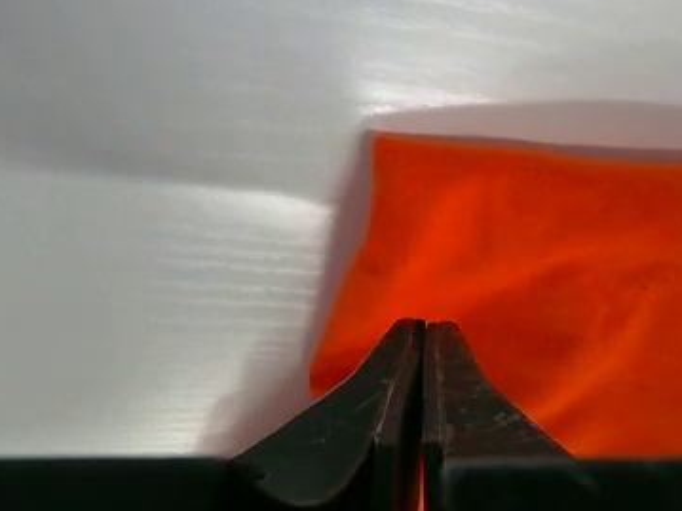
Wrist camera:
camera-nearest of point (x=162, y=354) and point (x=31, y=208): point (x=31, y=208)
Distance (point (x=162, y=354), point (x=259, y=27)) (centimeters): 8.1
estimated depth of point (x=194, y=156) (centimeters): 15.1
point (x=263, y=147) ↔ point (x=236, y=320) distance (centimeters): 4.5
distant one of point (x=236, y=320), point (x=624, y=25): point (x=236, y=320)
